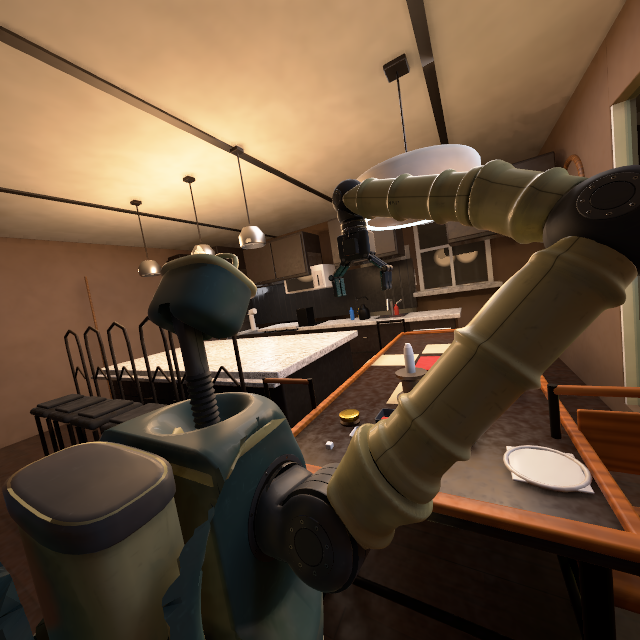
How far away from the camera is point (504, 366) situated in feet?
0.932

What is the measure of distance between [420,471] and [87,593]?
35.6cm

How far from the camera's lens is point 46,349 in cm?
429.8

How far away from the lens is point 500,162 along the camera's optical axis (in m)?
0.373

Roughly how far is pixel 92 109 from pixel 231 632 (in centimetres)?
290.5

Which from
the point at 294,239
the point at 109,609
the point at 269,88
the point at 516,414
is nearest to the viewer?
the point at 109,609

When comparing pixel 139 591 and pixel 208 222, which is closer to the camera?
pixel 139 591

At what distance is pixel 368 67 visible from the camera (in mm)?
1942

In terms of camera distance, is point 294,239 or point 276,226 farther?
point 276,226

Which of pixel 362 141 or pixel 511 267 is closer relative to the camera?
pixel 362 141

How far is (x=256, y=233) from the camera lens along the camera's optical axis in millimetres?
2642

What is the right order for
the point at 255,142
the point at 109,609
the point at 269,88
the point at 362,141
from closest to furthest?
the point at 109,609, the point at 269,88, the point at 255,142, the point at 362,141

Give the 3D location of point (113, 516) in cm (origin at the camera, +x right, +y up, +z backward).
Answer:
(-19.5, -18.6, -25.6)

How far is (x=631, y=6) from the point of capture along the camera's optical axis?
167.9cm

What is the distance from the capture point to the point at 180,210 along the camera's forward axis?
404.1 centimetres

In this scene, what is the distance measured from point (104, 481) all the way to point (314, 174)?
12.589ft

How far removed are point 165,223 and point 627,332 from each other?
227.71 inches

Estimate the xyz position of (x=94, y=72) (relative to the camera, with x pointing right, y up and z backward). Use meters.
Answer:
(-1.380, 1.515, -1.659)

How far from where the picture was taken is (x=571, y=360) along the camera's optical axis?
11.277 feet

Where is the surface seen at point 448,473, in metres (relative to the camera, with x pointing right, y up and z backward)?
(0.468, -0.559, -0.988)

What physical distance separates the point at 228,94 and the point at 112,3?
2.496 feet

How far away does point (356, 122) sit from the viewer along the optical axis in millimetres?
2564

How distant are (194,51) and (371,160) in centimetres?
227.9
